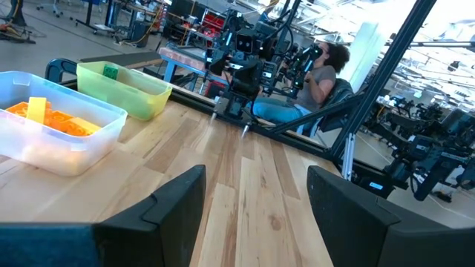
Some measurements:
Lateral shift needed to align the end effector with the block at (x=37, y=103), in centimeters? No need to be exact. 30 left
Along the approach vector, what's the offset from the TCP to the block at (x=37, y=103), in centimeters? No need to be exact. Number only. 24
